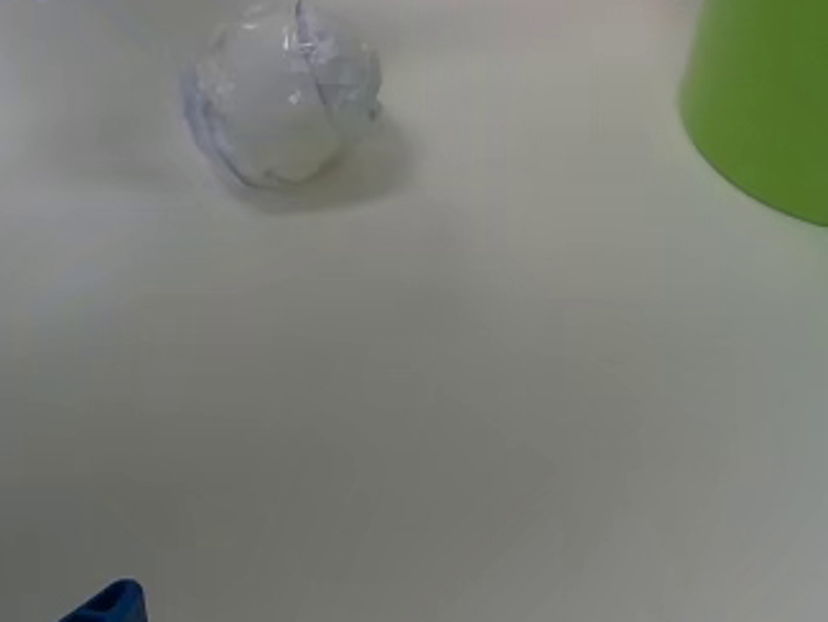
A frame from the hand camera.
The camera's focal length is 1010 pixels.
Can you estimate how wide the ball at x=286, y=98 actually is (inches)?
2.9
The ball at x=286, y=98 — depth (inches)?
14.6
